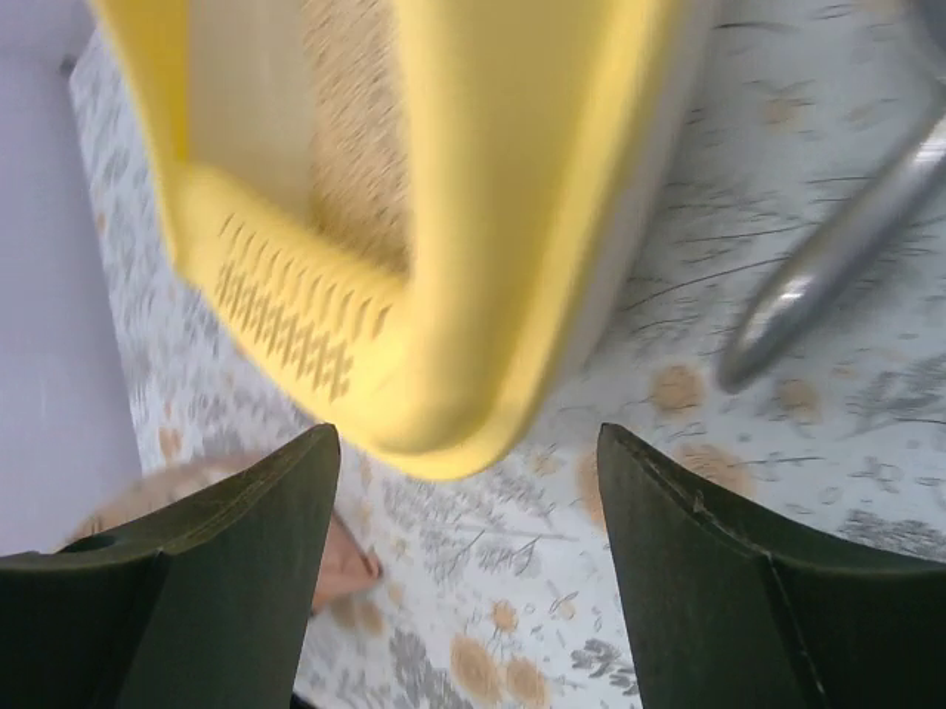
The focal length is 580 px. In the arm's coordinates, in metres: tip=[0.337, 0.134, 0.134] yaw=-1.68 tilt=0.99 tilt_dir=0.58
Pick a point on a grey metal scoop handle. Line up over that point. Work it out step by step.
Grey metal scoop handle: pixel (828, 266)
Where the gripper would land: (676, 372)
Gap right in the image ≈ 0.055 m
Gap up in the image ≈ 0.043 m
Image right, in the arm's axes = (cos(yaw), sin(yaw)) = (cos(-1.68), sin(-1.68)) = (-0.109, -0.994)
Image up, in the arm's axes = (-sin(yaw), cos(yaw)) = (0.994, -0.109)
Move = gap right × image right + gap up × image up = 0.055 × (-0.109, -0.994) + 0.043 × (0.994, -0.109) = (0.037, -0.059) m
New position = tip + move = (0.337, 0.134) + (0.037, -0.059) = (0.374, 0.075) m
Distance to move = √(0.037² + (-0.059)²) = 0.070 m
Lined up before the move (within 0.02 m)? 0.070 ≥ 0.02, so no
